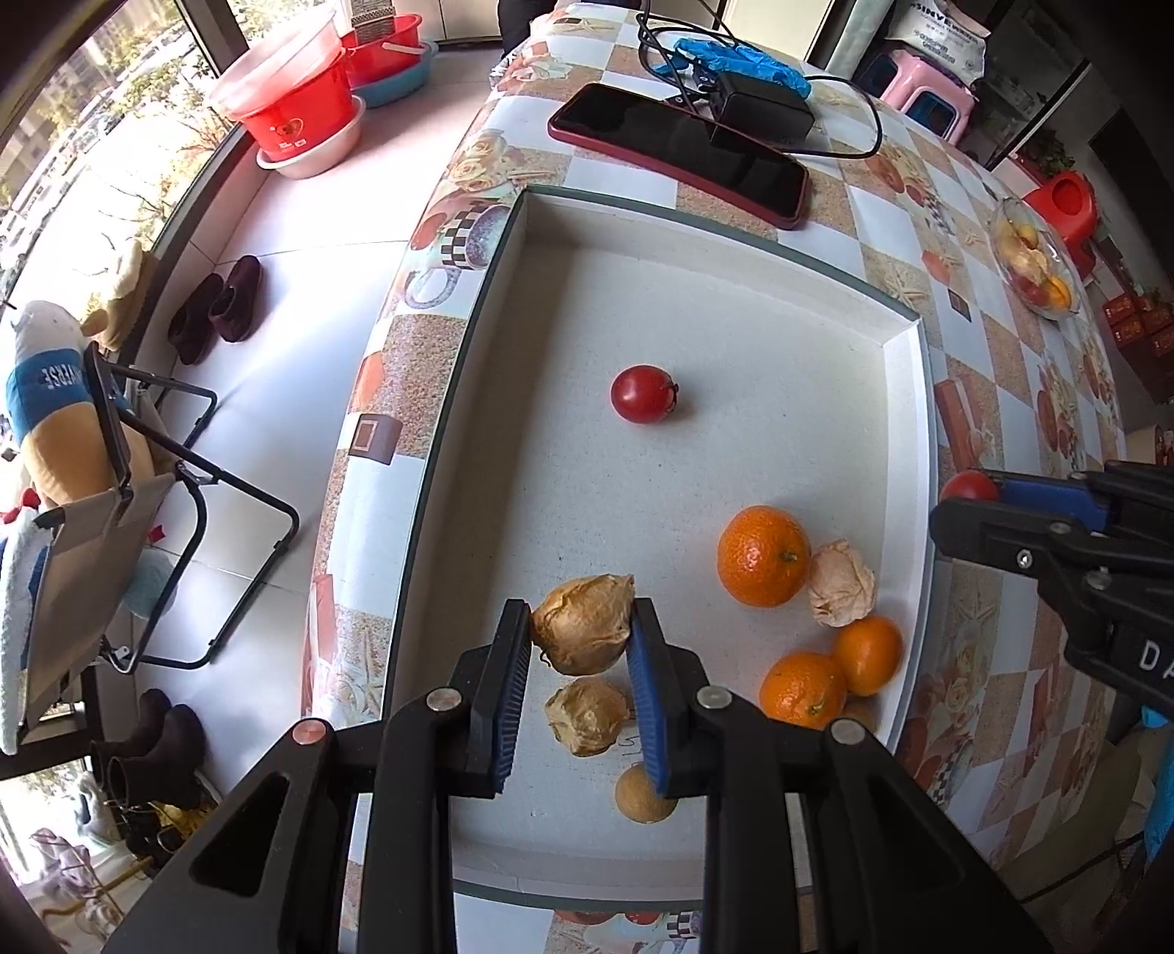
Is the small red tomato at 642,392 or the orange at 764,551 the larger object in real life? The orange
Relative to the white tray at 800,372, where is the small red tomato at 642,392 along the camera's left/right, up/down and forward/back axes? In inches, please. Left: 3.3 in, down: 0.8 in, back: 1.1 in
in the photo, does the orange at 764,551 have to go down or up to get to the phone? Up
